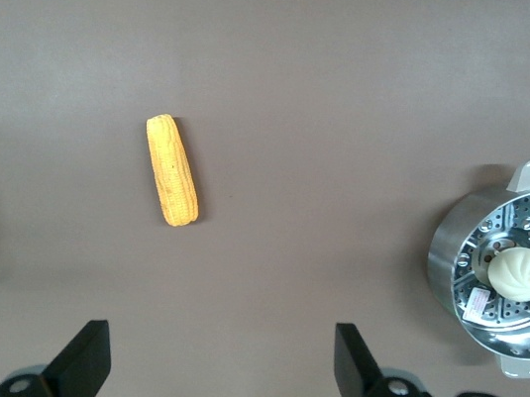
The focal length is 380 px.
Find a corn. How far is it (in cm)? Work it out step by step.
Location: (172, 173)
Edge pixels: (159, 115), (184, 224)
Size in pixels = √((184 - 159)² + (224 - 115)²) = 112 px
Actual size ≈ 15.4 cm
Depth = focal length · actual size / size in pixels = 380 · 15.4 / 112 = 52.2 cm
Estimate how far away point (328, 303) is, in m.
0.594
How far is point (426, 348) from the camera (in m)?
0.606
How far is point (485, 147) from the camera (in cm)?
54.8
